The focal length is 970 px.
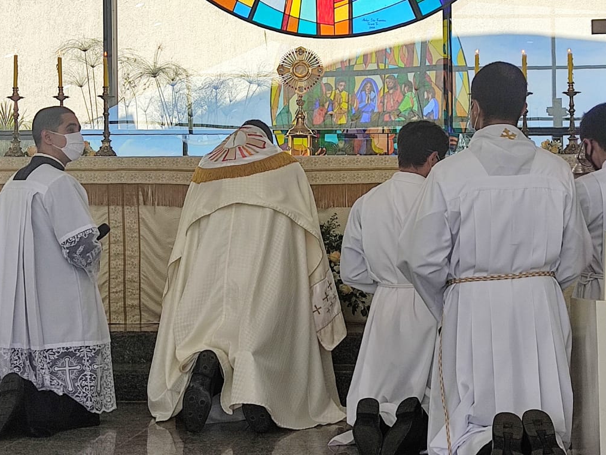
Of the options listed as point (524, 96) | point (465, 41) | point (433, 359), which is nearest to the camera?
point (524, 96)

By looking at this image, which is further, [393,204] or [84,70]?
[84,70]

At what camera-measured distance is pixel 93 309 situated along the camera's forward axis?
198 inches

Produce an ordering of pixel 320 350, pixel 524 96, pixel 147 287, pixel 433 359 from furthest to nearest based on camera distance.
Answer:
pixel 147 287, pixel 320 350, pixel 433 359, pixel 524 96

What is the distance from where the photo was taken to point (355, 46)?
28.9 ft

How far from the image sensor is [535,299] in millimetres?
3623

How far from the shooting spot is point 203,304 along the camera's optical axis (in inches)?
204

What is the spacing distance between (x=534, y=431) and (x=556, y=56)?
247 inches

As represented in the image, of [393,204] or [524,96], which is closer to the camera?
[524,96]

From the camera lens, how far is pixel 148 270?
21.3 ft

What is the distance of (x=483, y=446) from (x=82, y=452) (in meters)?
1.92

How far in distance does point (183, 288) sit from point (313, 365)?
83 centimetres

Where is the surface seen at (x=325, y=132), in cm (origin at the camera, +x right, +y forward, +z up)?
(18, 775, 76)

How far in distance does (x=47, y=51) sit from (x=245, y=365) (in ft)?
19.4

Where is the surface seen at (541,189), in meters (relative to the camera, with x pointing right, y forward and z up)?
(0.89, 3.62, 0.14)

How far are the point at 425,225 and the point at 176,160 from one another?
10.7 feet

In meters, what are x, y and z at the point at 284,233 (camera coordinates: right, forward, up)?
(-0.10, 5.27, -0.03)

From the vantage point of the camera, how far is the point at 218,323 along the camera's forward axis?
16.9 ft

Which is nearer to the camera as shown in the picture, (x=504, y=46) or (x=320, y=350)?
(x=320, y=350)

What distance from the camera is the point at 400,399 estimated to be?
4529 millimetres

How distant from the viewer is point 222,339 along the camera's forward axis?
509 centimetres

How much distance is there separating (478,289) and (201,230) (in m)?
2.13

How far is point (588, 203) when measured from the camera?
169 inches
